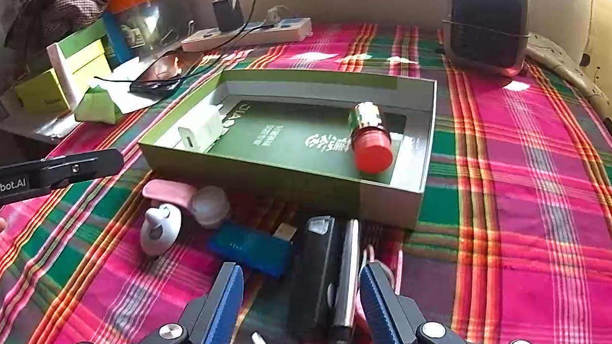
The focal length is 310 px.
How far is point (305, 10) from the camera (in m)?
0.588
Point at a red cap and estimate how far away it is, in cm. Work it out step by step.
Position in the image: (372, 144)
Opposite edges: (368, 128), (376, 173)
Apparent size = √((376 - 368)² + (173 - 128)²) = 46 px
Real size ≈ 3.3 cm
Distance = focal length × real size / apparent size = 310 × 3.3 / 46 = 22.2 cm
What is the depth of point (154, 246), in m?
0.197
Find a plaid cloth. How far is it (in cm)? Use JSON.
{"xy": [535, 240], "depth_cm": 16.6}
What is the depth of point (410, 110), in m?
0.282
